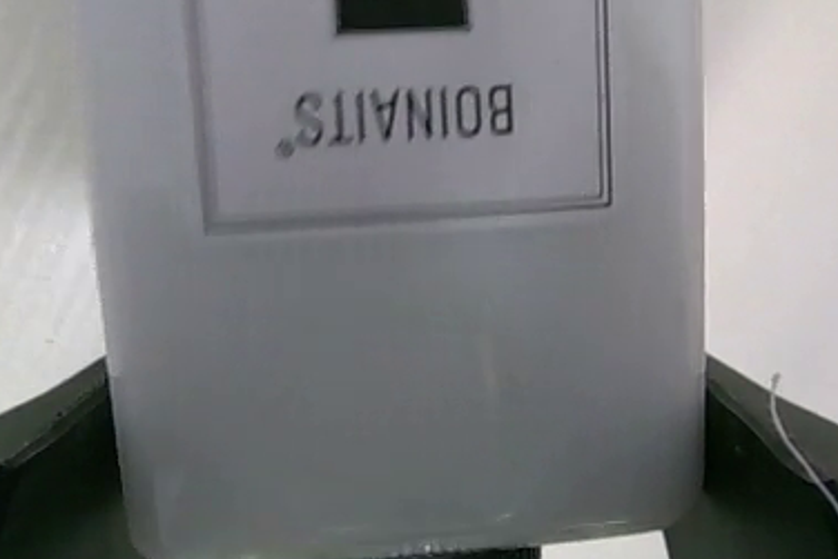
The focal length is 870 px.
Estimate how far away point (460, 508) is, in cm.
9.8
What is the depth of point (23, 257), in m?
0.18
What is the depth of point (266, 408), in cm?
9.4
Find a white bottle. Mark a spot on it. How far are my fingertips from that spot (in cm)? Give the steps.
Where the fingertips would meet: pixel (417, 348), depth ~ 14.9 cm
White bottle: pixel (404, 361), depth ~ 9.4 cm
Ahead = object depth - fingertip depth = 9.4 - 14.9 = -5.5 cm
Right of the fingertips ~ -0.1 cm
Down from the fingertips ~ -0.6 cm
Distance = sqrt(ahead**2 + right**2 + down**2) = sqrt((-5.5)**2 + (-0.1)**2 + (-0.6)**2) = 5.5 cm
